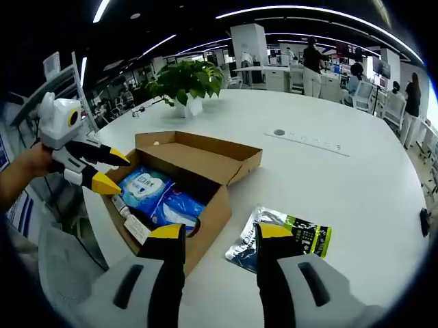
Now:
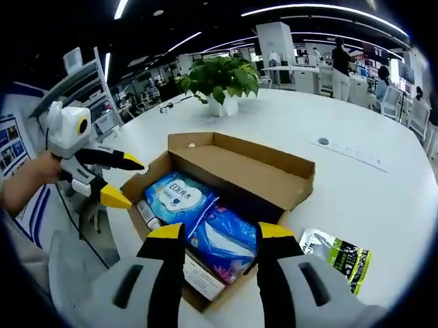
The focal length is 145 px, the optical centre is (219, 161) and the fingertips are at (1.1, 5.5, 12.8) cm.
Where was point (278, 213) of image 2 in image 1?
[217, 188]
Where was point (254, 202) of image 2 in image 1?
[200, 182]
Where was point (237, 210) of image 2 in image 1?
[191, 192]
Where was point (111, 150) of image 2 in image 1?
[98, 144]
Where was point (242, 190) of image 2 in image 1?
[194, 175]
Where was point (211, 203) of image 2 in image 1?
[169, 187]
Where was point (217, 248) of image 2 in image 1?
[172, 222]
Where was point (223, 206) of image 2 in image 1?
[180, 191]
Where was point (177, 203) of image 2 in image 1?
[142, 191]
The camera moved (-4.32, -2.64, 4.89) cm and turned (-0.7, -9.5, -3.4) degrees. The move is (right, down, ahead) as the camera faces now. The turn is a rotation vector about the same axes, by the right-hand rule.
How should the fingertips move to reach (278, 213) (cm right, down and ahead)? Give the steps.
Match in image 1: (217, 188)
Lens distortion: too large to triangulate
Depth by eye ~ 16.3 cm
Right of the camera ~ 7.5 cm
Down from the camera ~ 6.6 cm
Offset = (right, down, depth) - fingertips = (7.5, 6.6, 16.3) - (1.1, 5.5, 12.8) = (6.4, 1.1, 3.5) cm
Between the fingers? no
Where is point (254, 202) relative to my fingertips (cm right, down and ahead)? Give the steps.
Match in image 1: (200, 182)
Lens distortion: too large to triangulate
Depth by eye ~ 19.1 cm
Right of the camera ~ 4.9 cm
Down from the camera ~ 5.7 cm
Offset = (right, down, depth) - fingertips = (4.9, 5.7, 19.1) - (1.1, 5.5, 12.8) = (3.8, 0.2, 6.3) cm
Between the fingers? no
